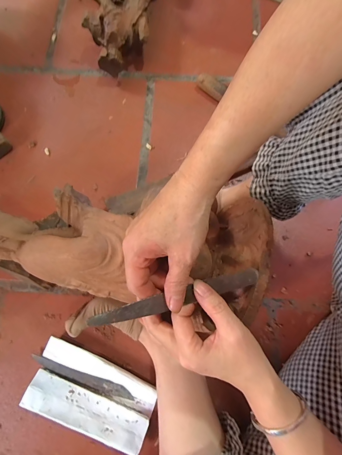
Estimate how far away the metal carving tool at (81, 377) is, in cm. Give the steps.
Opposite edges: (34, 359), (133, 397)
Real size across the line of sight ≈ 18.4 cm
Apparent size = √((133 − 34)² + (397 − 359)²) = 106 px
Focal length ≈ 260 px
Distance from the camera = focal length × real size ÷ apparent size = 260 × 18.4 ÷ 106 = 45.1 cm
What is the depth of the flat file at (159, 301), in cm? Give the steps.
Opposite edges: (87, 325), (258, 274)
Real size across the line of sight ≈ 17.5 cm
Apparent size = √((258 − 87)² + (325 − 274)²) = 178 px
Distance from the camera = focal length × real size ÷ apparent size = 260 × 17.5 ÷ 178 = 25.6 cm
